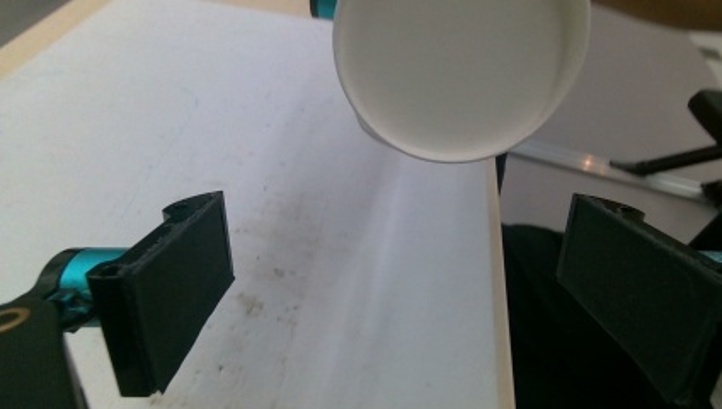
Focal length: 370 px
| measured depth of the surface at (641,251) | 0.073 metres. |
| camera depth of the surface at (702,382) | 0.062 metres. |
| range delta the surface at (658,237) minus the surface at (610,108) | -1.401 metres. |
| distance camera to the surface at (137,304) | 0.063 metres. |
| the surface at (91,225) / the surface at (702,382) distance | 0.350 metres. |
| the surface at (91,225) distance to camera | 0.287 metres. |
